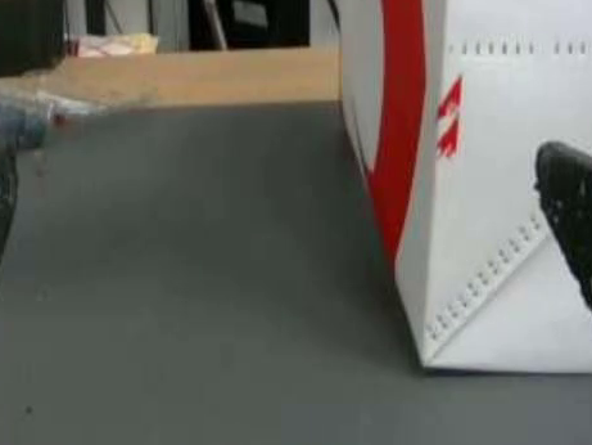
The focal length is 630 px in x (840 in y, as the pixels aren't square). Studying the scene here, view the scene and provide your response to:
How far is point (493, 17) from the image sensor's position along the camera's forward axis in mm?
216

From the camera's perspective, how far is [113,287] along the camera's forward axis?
312mm

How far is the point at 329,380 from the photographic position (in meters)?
0.251

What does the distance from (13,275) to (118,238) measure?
6.2 cm

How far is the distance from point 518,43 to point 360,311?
116 millimetres

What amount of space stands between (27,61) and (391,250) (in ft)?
1.930

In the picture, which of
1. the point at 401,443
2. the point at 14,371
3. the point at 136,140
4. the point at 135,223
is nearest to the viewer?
the point at 401,443

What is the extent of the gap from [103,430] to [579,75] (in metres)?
0.193

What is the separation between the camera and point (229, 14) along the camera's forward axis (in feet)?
9.042

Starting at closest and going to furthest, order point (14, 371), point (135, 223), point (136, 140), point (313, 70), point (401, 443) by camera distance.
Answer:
point (401, 443), point (14, 371), point (135, 223), point (136, 140), point (313, 70)

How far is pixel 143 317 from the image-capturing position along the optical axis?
290 mm

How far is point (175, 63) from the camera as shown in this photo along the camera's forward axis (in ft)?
2.497

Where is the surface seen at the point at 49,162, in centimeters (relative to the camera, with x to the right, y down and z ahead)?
(-19.3, -3.5, 46.5)

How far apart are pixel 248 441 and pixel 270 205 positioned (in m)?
0.184

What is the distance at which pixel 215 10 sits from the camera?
8.642 feet

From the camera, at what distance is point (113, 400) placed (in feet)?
0.790

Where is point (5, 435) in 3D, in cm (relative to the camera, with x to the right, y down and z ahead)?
(-10.7, 5.9, 22.4)

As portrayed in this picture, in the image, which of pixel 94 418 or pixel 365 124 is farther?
pixel 365 124

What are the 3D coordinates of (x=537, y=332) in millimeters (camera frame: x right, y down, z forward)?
(88, 29, 246)

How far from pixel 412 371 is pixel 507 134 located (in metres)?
0.078

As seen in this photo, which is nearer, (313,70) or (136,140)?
(136,140)

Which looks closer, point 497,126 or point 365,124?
point 497,126

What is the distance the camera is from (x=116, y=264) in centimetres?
33.3
